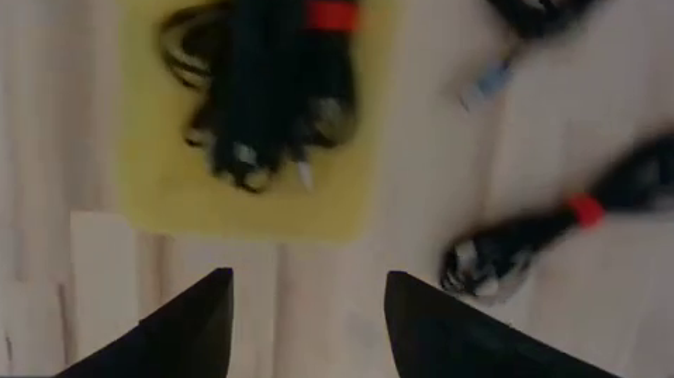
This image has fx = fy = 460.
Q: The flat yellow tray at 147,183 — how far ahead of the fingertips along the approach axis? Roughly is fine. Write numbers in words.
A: seven inches
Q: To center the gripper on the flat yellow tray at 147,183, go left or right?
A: left
